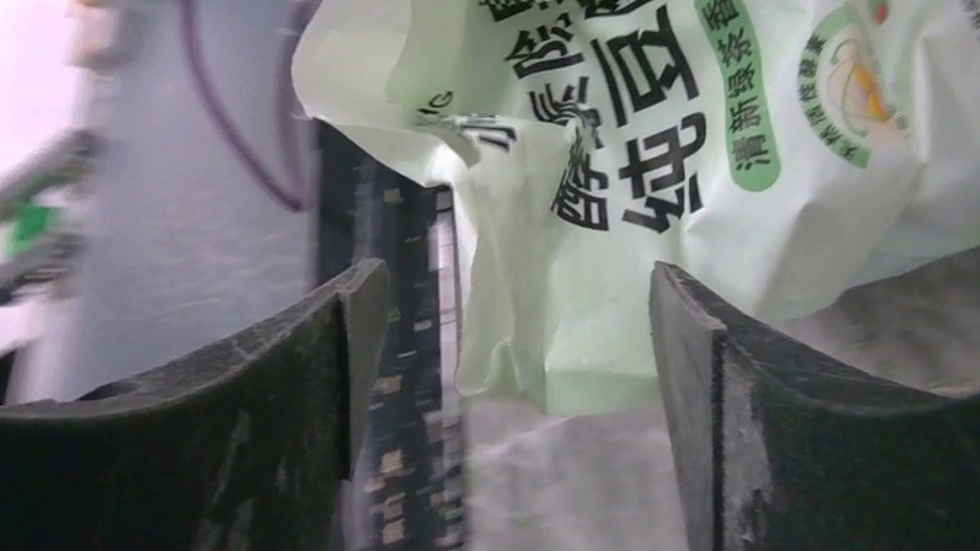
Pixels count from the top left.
How far to the side of the end effector does the bag at (762, 70) lie, in inches? Digits only. Count right as positive.
Answer: +2.2
Along the approach direction, how far is the bag at (762, 70) past the fingertips, in inches? Digits only.
Answer: 1.4
